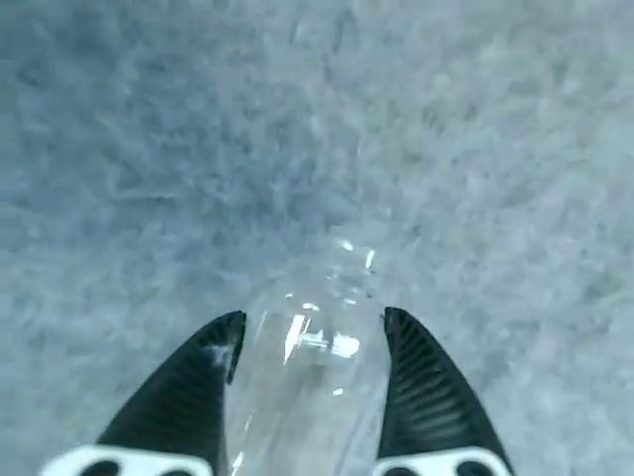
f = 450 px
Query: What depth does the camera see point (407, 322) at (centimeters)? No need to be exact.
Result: 12 cm
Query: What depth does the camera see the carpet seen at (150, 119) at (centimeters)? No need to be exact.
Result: 12 cm
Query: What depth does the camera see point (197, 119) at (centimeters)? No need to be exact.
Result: 12 cm
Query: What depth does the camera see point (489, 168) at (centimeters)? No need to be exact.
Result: 14 cm
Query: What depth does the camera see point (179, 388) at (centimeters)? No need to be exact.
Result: 9 cm
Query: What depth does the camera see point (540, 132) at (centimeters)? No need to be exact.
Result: 14 cm
